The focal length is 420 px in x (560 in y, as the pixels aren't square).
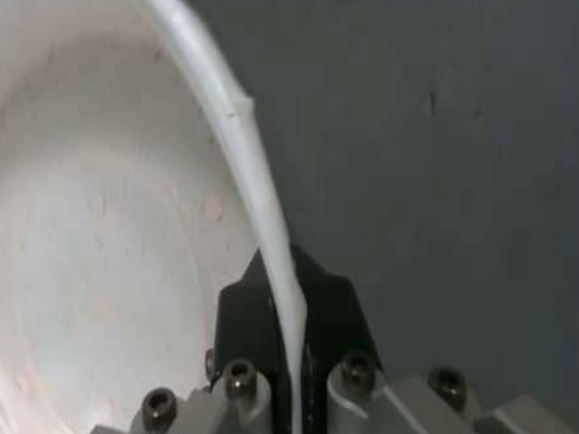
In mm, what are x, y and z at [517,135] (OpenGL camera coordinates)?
(88, 24, -176)

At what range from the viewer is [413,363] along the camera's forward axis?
202mm

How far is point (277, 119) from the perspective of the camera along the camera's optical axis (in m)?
0.212

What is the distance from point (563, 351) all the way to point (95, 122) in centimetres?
20.6

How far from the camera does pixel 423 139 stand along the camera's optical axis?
18.8 cm

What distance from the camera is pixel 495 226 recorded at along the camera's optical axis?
0.598ft

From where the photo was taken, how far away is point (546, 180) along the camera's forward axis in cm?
17.4

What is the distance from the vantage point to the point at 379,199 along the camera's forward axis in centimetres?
19.8

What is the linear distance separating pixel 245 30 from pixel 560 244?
0.503 feet

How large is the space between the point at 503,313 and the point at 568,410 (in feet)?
0.122

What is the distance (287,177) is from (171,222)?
64mm

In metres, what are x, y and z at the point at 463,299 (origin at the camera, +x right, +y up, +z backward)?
(0.075, -0.027, -0.190)

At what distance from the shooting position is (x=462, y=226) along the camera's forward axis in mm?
187

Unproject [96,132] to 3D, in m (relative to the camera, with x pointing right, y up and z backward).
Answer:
(-0.085, 0.028, -0.177)

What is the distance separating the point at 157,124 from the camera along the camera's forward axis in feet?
0.563

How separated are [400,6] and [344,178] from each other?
0.196ft

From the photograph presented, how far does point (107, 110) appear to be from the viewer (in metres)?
0.174

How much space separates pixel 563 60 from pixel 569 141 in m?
0.023
